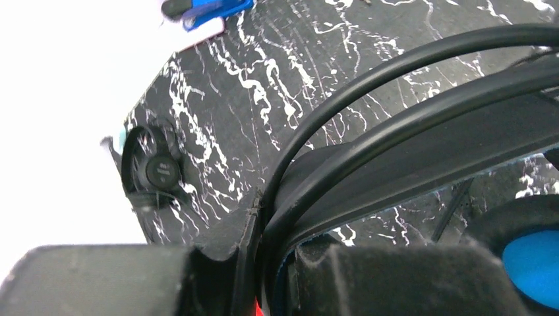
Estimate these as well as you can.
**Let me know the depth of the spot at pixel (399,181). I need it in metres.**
approx. 0.079 meters

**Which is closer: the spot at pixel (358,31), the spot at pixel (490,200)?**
the spot at pixel (490,200)

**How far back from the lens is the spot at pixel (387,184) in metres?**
approx. 0.080 meters

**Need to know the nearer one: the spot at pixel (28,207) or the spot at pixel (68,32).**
the spot at pixel (68,32)

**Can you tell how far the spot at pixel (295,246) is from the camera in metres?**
approx. 0.083 meters

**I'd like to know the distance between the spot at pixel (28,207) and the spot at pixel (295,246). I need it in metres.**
approx. 0.629 meters

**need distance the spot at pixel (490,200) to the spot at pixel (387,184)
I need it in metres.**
approx. 0.282 meters

